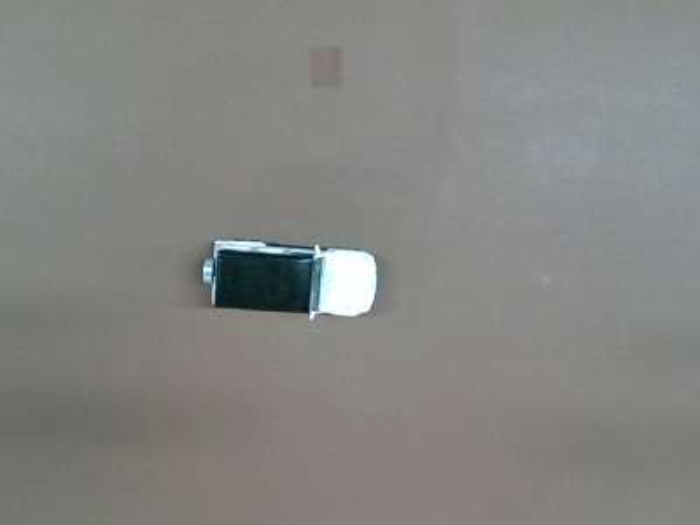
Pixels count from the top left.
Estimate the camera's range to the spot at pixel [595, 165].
55.5 cm.
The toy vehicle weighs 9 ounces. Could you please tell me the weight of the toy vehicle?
The toy vehicle weighs 9 ounces.
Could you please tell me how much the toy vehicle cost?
The photo can't show its price.
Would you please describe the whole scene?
A toy vehicle sits on a plain brownish surface, seen from above. A small brown rectangular patch is visible on the surface near the top of the photo. The rest of the surface is mostly empty.
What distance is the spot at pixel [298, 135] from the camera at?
53.6 cm.
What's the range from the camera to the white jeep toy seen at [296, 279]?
50.1 cm.
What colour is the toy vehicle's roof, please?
Black, or very dark.
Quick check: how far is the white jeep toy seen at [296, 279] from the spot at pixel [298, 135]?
11.6 cm.
